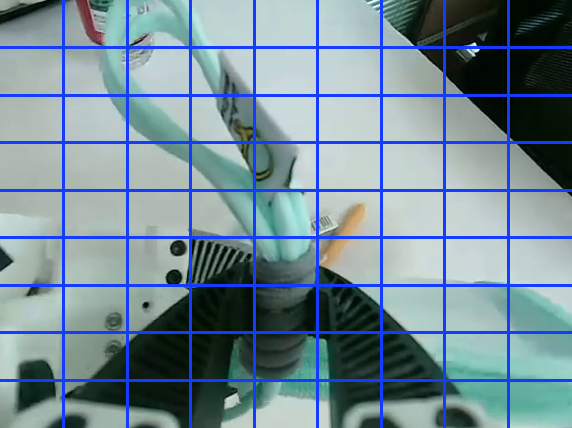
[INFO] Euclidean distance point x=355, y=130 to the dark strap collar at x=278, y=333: 39 centimeters
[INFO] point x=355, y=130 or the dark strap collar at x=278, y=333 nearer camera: the dark strap collar at x=278, y=333
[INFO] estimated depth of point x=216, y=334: 11 centimeters
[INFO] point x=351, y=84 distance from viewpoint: 52 centimeters
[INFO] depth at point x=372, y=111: 50 centimeters
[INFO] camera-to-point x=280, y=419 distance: 35 centimeters
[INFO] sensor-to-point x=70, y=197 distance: 40 centimeters
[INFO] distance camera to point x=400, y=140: 49 centimeters
